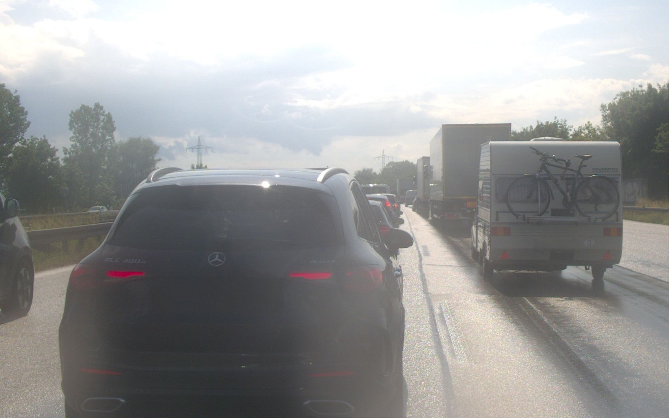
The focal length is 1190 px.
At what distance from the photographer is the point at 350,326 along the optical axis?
578 cm

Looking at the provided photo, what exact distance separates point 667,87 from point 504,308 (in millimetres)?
65403

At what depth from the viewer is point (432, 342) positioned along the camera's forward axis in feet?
39.4

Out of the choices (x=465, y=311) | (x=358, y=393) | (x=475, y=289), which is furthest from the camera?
(x=475, y=289)

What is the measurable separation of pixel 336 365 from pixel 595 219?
13582 millimetres

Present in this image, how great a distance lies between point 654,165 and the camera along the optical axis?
77016 mm

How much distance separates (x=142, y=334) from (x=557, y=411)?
340 centimetres

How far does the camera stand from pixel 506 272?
19.4 meters

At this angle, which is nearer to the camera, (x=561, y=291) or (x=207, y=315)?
(x=207, y=315)

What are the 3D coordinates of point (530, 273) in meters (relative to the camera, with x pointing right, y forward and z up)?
(3.18, 19.16, -1.09)

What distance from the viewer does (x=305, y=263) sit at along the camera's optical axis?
5981mm

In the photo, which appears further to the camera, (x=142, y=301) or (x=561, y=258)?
(x=561, y=258)

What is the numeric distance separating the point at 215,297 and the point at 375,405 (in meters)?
0.95

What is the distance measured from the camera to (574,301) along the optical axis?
659 inches

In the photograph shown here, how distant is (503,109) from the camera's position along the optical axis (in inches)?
1727

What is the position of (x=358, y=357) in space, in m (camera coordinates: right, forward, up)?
(0.13, 5.81, -0.74)

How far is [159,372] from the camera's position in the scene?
19.3 ft

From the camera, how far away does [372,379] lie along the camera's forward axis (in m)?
5.82

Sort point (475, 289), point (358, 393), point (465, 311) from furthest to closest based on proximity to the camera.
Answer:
point (475, 289)
point (465, 311)
point (358, 393)

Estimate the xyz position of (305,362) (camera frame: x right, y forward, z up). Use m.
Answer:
(-0.13, 5.79, -0.76)

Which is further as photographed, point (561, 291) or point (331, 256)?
point (561, 291)

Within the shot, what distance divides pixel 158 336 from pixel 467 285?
45.5 ft

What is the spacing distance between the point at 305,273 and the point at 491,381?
14.5 ft
